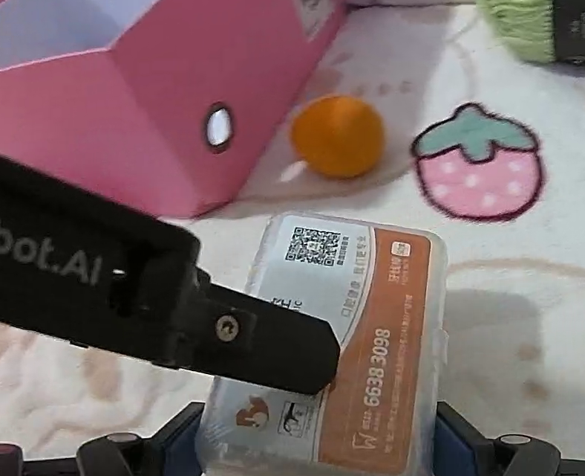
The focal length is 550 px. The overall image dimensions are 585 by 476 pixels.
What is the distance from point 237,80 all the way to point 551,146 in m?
0.158

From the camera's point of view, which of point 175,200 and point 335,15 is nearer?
point 175,200

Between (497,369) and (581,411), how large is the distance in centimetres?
3.3

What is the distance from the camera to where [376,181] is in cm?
26.1

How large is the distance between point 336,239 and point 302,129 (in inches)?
4.92

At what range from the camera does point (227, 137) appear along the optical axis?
10.88 inches

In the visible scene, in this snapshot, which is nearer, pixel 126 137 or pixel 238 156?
pixel 126 137

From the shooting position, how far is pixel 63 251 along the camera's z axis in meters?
0.064

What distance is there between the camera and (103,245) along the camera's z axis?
0.067m

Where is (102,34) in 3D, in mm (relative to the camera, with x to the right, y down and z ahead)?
(-184, -199, 490)

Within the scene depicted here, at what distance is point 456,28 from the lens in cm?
32.0

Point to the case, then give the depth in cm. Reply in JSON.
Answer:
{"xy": [347, 335], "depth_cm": 13.6}

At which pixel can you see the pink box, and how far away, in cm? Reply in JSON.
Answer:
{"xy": [110, 123], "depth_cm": 24.4}

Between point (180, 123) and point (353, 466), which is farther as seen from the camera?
point (180, 123)

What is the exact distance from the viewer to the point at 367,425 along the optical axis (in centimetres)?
12.0

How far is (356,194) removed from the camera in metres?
0.259

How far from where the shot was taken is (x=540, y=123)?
248mm

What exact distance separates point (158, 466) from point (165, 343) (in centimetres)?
4.1

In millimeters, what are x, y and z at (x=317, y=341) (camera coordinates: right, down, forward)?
(5, 23, 120)
